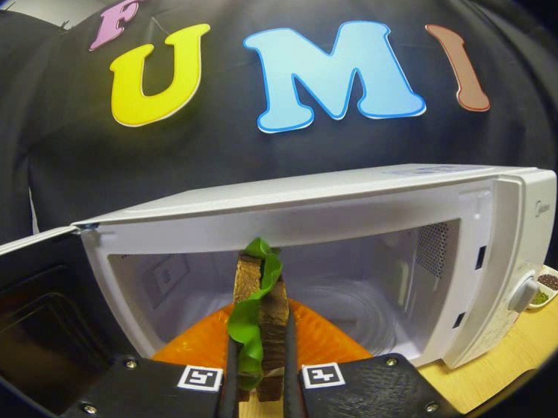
How far does the surface at (283,62) lie from the point of view of this shot in cm? Just the number.
Answer: 41.6
How far does the white microwave located at (345,212) lie from the point of view of this shot in cm? Just the number.
Answer: 12.8
I want to know how far the white microwave located at (345,212) is from the orange plate located at (195,343). Answer in cm. Just the number.
Answer: 10.4
The surface at (409,109) vs the orange plate located at (195,343): is the first one nearer the camera? True or false?
Answer: false
quick q: the surface at (187,284) farther from cam than the surface at (112,277)? True or false?
Answer: true
Compare the depth of the surface at (224,49) and the surface at (204,235). Which is farther?
Answer: surface at (224,49)
How far back from the lens is the surface at (70,210) in cm? Just the number.
Answer: 52.3
how far apart the surface at (409,109) and the surface at (283,62)
Answer in cm. Just the number.
Answer: 27.6
